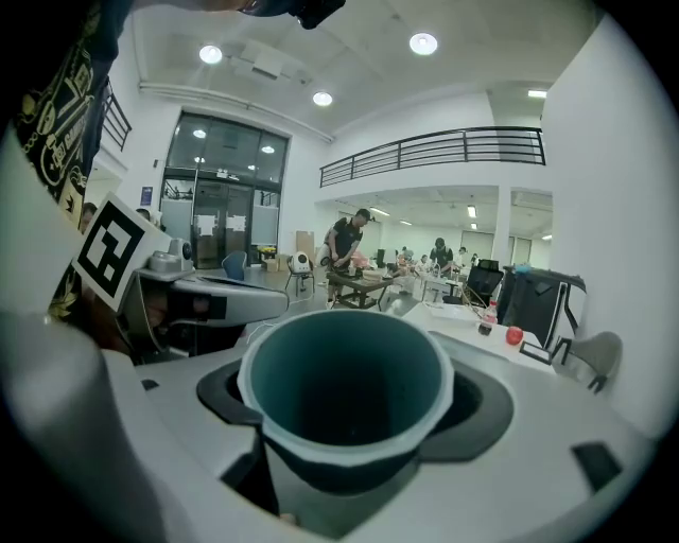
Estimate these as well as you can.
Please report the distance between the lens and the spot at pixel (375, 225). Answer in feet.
25 ft.
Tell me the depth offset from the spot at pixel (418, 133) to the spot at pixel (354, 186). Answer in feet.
4 ft.
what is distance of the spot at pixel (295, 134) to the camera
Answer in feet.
14 ft.
